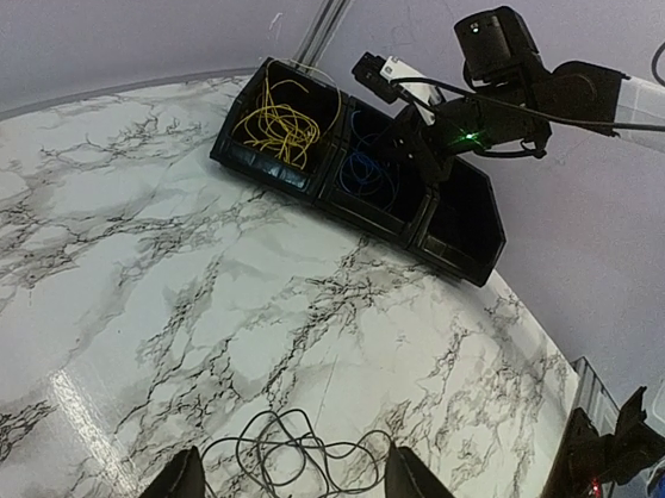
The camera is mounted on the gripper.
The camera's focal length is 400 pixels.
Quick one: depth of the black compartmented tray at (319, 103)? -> 20.1 in.
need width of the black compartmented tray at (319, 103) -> 4.6 in.
